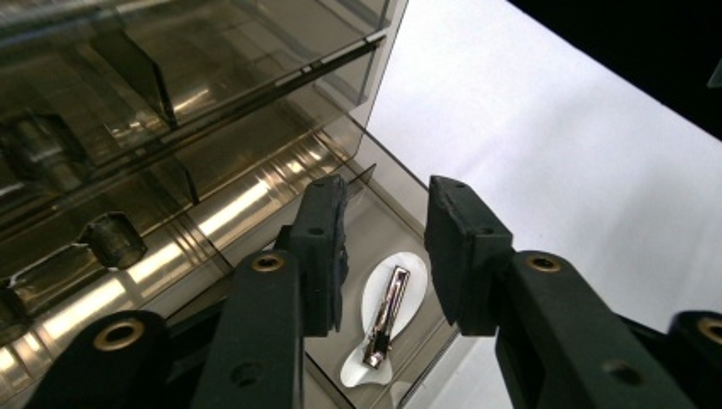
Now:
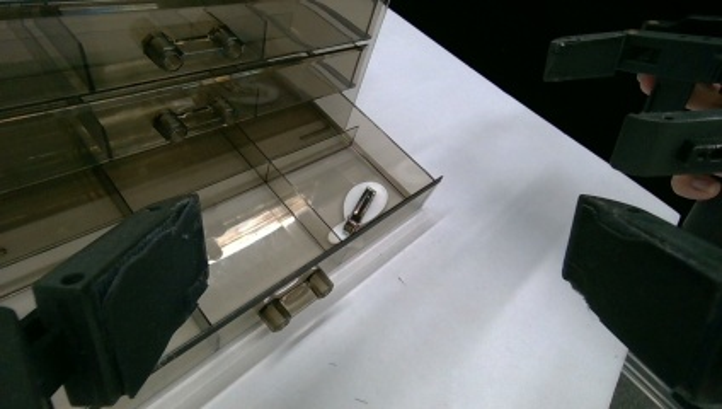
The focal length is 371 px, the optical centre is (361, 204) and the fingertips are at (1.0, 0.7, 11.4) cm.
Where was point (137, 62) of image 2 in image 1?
out of view
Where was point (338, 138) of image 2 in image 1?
[349, 176]
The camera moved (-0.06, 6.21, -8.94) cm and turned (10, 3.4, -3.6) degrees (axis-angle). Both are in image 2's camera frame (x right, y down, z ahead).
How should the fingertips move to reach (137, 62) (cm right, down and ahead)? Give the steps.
Match in image 1: out of view, so can't triangulate
Depth ≈ 13.0 cm
Right of the camera = (x - centre x) × depth / focal length = (137 - 361) × 13.0 / 371 = -7.8 cm
Down from the camera = (y - centre y) × depth / focal length = (62 - 204) × 13.0 / 371 = -5.0 cm
From the fingertips = (right, down, depth) - fingertips = (-7.8, -5.0, 13.0) - (1.0, 0.7, 11.4) = (-8.8, -5.7, 1.6) cm
Would the fingertips close on that exact spot? no
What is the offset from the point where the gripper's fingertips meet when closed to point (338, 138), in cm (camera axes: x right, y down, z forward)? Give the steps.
Match in image 1: (349, 176)
Lens distortion: small
Without the rotation = (349, 176) rotated by (-10, -3.4, 3.6) degrees = (327, 240)
Disparity in y = 240 - 138 = 102 px
Pixels from centre = 240 - 204 = 36 px
Depth = (focal length × move down - pixels from centre × move ahead) / disparity = (371 × 6.21 - 36 × (-8.94)) / 102 = (2303.91 - (-321.84)) / 102 = 2625.75 / 102 = 25.7 cm
Right of the camera = (x - centre x) × depth / focal length = (338 - 361) × 25.7 / 371 = -1.6 cm
Down from the camera = (y - centre y) × depth / focal length = (138 - 204) × 25.7 / 371 = -4.6 cm
From the fingertips = (right, down, depth) - fingertips = (-1.6, -4.6, 25.7) - (1.0, 0.7, 11.4) = (-2.6, -5.3, 14.3) cm
Would the fingertips close on that exact spot? no
